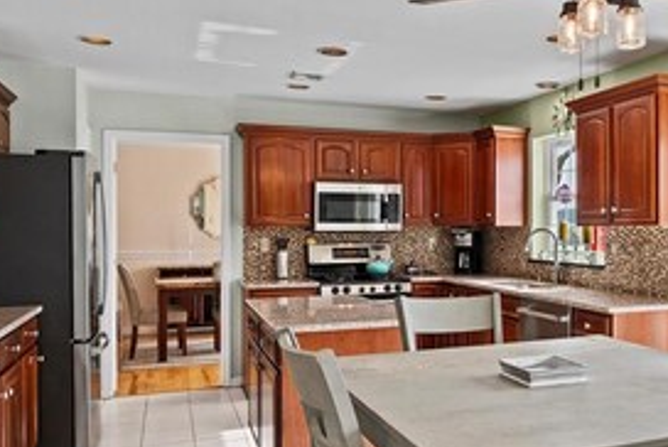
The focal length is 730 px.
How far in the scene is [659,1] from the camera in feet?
10.7

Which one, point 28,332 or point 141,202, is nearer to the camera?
point 28,332

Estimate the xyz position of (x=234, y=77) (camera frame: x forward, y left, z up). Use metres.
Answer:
(5.50, 0.67, 1.05)

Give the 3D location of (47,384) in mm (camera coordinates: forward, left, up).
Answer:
(4338, 1492, -872)

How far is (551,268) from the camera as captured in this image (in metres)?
5.67

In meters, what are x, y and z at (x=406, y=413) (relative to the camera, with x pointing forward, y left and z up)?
(1.76, -0.18, -0.46)

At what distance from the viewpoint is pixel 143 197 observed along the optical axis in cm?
906

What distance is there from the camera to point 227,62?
5037 mm

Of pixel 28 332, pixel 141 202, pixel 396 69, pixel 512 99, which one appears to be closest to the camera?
pixel 28 332

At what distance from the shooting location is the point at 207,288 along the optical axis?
8.03 m

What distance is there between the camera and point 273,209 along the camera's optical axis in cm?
618

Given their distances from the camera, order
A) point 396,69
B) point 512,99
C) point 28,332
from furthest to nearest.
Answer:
1. point 512,99
2. point 396,69
3. point 28,332

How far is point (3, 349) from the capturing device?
357cm

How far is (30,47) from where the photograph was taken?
4.87m

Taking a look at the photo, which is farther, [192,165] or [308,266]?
[192,165]

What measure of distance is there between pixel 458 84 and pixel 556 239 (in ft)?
4.76

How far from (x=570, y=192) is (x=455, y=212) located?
3.79ft

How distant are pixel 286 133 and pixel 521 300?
96.6 inches

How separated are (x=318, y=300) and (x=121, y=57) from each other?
6.70ft

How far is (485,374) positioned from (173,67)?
375cm

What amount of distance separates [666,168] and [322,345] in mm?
2132

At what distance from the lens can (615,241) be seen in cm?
481

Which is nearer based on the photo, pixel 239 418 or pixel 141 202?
pixel 239 418
